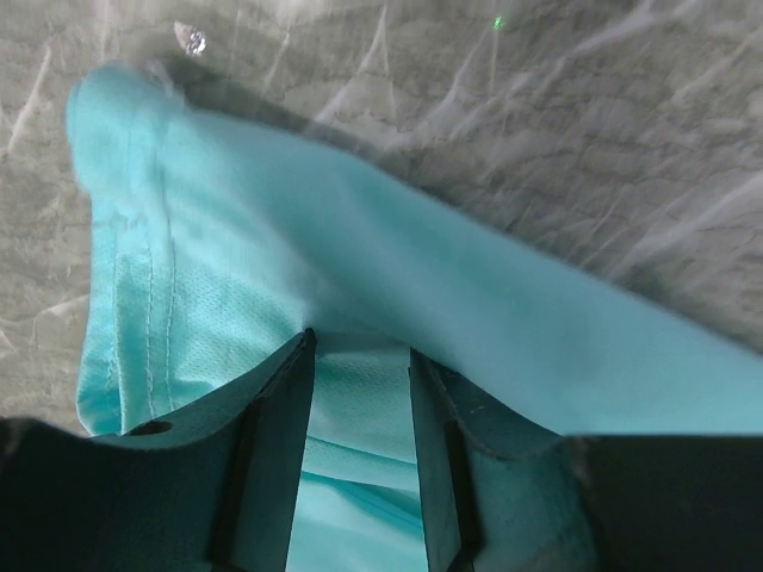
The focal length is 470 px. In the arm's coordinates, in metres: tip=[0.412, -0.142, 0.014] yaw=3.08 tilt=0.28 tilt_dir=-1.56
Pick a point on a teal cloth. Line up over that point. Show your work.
Teal cloth: pixel (242, 235)
Going straight down, the gripper lands at: (361, 344)
Gap right in the image: about -0.032 m
Gap up in the image: about 0.038 m
Image right, in the arm's axes = (cos(yaw), sin(yaw)) = (cos(3.08), sin(3.08)) = (-0.998, 0.062)
Image up, in the arm's axes = (-sin(yaw), cos(yaw)) = (-0.062, -0.998)
Move = gap right * image right + gap up * image up = -0.032 * (-0.998, 0.062) + 0.038 * (-0.062, -0.998) = (0.030, -0.040) m
New position = tip + move = (0.412, -0.142) + (0.030, -0.040) = (0.442, -0.182) m
Length of the move = sqrt(0.030^2 + (-0.040)^2) = 0.050 m
Lined up before moving (within 0.02 m)? 0.050 >= 0.02, so no
